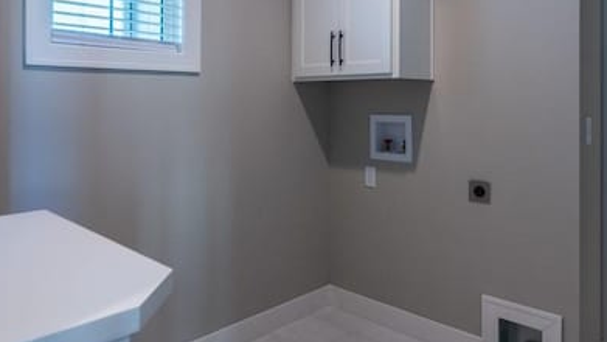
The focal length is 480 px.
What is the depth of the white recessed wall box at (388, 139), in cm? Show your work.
Opposite edges: (391, 114), (391, 162)
Actual span ≈ 28.6 cm
Apparent span = 162 − 114 = 48 px
Depth = focal length × actual span / apparent span = 480 × 28.6 / 48 = 286.0 cm
